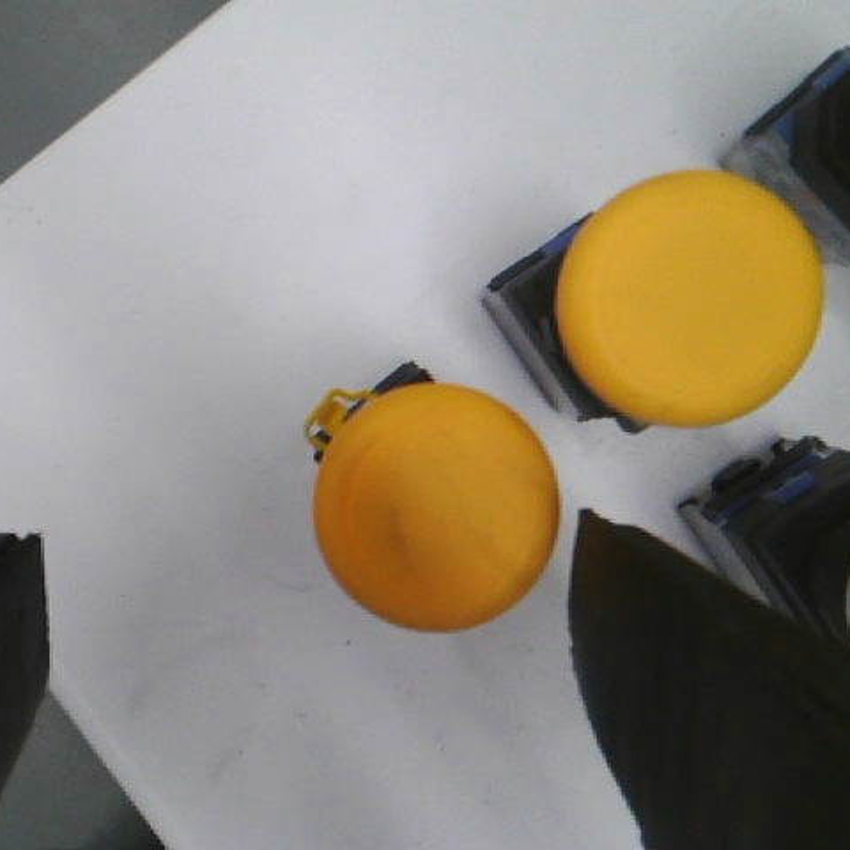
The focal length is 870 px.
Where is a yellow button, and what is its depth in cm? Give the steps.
Location: (691, 282)
Opposite edges: (556, 299), (822, 299)
Size in the image = 822 - 556 = 266 px
Physical size: about 3.8 cm
Depth = focal length * physical size / size in the image = 870 * 3.8 / 266 = 12.4 cm
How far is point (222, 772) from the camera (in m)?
0.210
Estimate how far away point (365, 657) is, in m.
0.208
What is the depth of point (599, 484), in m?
0.206
